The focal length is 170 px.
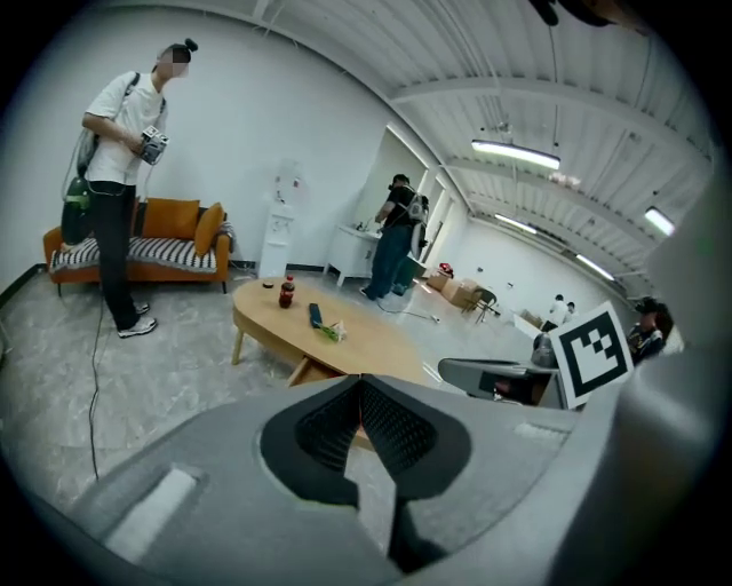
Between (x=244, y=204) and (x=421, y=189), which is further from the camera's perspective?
(x=421, y=189)

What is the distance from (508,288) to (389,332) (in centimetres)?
570.6

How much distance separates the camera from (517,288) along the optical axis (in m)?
4.285

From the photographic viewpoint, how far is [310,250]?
2378mm

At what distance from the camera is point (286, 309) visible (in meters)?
0.782

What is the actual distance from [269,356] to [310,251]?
171.8 cm

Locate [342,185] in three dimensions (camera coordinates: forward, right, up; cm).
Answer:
(216.5, -27.2, 146.6)

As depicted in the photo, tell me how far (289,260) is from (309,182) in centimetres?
105.1

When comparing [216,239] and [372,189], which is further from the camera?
[372,189]

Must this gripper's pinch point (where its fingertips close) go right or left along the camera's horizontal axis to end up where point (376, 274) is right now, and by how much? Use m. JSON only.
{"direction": "right", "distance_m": 0.188}

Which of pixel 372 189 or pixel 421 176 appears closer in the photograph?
pixel 372 189

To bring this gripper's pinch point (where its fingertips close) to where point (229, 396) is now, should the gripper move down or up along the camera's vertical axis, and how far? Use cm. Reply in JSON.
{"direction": "down", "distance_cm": 48.1}

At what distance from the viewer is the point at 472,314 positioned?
12.653 ft

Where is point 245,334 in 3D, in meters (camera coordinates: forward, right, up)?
(1.066, -0.825, -0.305)

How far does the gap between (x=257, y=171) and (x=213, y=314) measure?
1.501 meters

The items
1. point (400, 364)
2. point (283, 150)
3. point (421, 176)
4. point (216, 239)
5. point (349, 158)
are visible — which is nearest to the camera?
point (400, 364)

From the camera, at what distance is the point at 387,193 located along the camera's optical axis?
2.838 metres

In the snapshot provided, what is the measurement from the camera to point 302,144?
1564 millimetres

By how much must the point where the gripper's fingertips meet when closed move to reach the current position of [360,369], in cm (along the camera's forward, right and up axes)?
(51.2, -1.3, -24.1)

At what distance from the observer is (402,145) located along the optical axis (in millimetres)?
2497

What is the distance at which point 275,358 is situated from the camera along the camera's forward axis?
1.007 metres

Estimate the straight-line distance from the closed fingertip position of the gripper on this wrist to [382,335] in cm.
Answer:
79.6

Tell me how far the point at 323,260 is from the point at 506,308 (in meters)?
5.581

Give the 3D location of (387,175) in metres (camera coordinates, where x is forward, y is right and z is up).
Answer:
(2.636, 0.431, 2.005)

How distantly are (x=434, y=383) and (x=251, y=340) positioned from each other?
1.467 m

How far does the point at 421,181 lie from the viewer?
326.8 centimetres

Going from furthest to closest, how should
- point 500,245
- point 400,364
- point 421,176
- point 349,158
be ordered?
point 500,245, point 421,176, point 349,158, point 400,364
